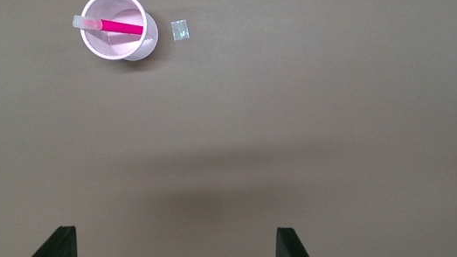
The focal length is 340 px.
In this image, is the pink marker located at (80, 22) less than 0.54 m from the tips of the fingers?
Yes.

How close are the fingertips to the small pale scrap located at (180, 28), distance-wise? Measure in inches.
Approximately 16.1 in.

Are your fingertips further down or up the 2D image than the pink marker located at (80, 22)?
Down.

